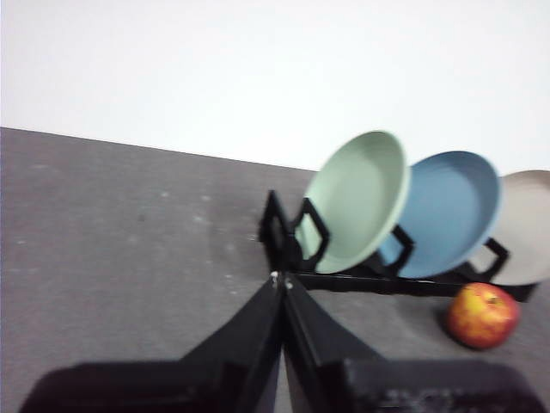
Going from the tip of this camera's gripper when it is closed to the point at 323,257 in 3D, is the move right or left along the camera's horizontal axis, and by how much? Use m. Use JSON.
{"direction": "right", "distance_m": 0.055}

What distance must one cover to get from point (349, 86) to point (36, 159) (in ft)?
1.916

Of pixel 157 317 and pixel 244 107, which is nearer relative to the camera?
pixel 157 317

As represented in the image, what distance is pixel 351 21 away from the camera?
74.2 cm

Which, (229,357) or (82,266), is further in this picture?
(82,266)

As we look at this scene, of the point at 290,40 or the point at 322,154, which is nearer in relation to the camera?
the point at 290,40

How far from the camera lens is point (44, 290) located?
38.5cm

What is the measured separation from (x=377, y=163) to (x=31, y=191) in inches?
18.49

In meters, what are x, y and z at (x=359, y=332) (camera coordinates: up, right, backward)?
(-0.141, 0.088, -0.442)

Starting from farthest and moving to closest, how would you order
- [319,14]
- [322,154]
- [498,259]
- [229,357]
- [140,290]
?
[322,154] > [319,14] > [498,259] > [140,290] > [229,357]

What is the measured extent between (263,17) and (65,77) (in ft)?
1.189

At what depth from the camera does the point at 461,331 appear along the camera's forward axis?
0.453 metres

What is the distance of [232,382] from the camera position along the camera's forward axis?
0.062m

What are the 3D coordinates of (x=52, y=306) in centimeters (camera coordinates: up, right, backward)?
(-9.4, -21.5, -37.0)

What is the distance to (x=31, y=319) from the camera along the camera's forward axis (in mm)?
352

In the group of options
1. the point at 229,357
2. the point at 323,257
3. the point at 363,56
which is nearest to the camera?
the point at 229,357

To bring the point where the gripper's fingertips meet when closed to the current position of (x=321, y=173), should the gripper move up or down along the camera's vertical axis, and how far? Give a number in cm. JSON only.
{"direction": "up", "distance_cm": 7.7}

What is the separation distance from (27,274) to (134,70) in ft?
1.434

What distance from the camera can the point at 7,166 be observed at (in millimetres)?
580

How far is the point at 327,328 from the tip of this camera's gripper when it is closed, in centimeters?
4.2

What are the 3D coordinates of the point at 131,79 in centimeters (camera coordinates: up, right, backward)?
(23.1, -27.0, -70.9)

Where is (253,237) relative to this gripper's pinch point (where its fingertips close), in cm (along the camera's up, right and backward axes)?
(-1.8, -4.0, -43.4)

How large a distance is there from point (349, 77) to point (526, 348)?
561mm

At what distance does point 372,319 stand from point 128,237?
1.044 feet

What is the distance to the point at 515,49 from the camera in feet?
2.744

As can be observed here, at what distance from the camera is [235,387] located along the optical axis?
0.064m

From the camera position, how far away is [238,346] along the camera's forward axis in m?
0.084
